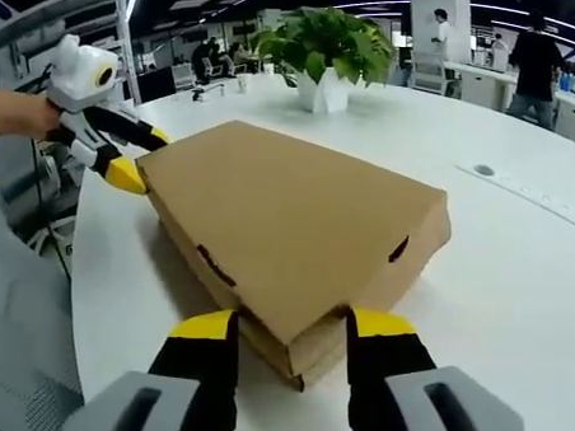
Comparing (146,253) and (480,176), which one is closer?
(146,253)

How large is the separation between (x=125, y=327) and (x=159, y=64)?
669.9 cm

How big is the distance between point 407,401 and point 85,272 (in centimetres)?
34.8

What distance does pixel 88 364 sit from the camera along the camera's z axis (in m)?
0.16

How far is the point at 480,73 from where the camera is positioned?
2.01 meters

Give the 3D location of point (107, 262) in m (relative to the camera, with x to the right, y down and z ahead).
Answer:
(-0.220, 0.062, 0.273)

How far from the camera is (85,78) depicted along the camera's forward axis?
194 millimetres

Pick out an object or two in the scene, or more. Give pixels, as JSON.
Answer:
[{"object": "cable port strip", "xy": [531, 198]}]

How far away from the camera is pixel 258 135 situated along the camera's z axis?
11.42 inches

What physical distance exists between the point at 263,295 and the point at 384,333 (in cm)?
5.6

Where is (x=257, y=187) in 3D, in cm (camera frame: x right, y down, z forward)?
(-2.2, -2.1, 19.7)

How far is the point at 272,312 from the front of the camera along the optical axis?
0.11 metres

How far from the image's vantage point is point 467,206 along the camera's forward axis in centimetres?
29.7

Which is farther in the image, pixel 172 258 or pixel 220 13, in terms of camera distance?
pixel 220 13

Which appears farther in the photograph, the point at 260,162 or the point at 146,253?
the point at 146,253

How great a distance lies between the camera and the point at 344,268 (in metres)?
0.12

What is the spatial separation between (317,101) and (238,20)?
637.6 centimetres

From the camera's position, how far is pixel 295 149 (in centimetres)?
24.8
